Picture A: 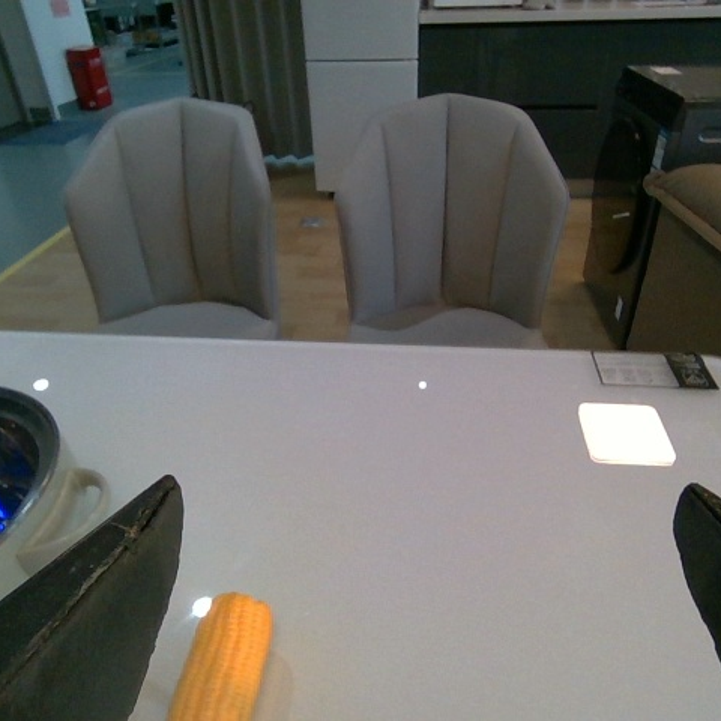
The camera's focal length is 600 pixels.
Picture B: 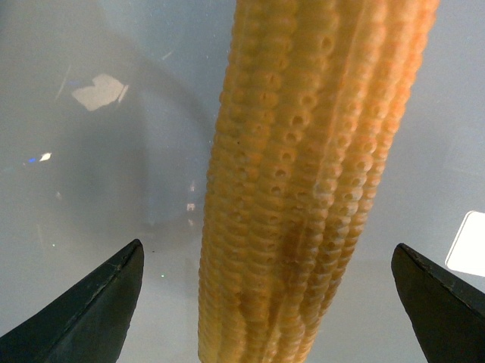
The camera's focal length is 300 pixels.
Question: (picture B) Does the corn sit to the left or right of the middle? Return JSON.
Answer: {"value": "right"}

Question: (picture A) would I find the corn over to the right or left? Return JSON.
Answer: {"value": "left"}

